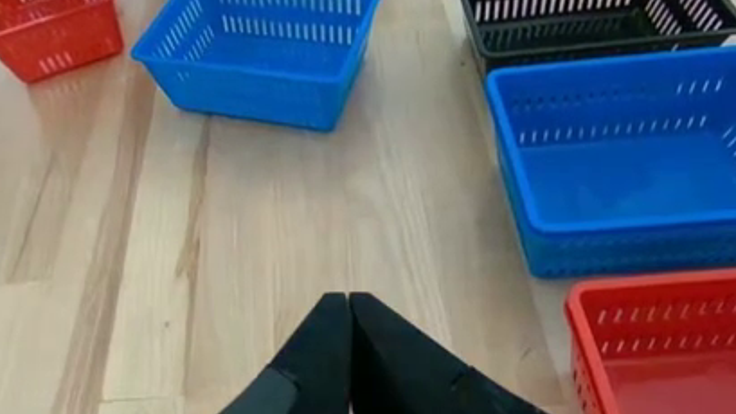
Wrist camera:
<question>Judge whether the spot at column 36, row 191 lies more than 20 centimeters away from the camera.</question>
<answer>Yes.</answer>
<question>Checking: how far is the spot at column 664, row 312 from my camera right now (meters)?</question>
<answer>Around 0.269 meters.</answer>
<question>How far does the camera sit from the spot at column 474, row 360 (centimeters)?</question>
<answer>Around 30.3 centimeters.</answer>
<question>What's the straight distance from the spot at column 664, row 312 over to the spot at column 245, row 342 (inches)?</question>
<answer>Around 7.8 inches.</answer>
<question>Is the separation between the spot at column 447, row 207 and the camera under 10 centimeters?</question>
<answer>No.</answer>
